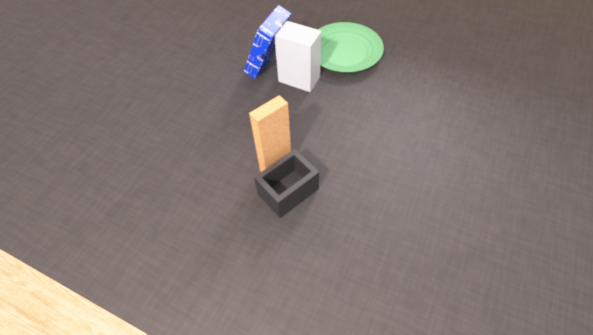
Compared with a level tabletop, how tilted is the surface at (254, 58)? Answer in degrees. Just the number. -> 90
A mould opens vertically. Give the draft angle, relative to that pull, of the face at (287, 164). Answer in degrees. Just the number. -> 1
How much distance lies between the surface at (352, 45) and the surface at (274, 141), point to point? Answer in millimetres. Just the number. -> 364
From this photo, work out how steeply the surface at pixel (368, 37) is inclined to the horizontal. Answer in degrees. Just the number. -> 24
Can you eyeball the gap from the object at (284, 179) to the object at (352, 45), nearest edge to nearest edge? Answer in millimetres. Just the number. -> 230
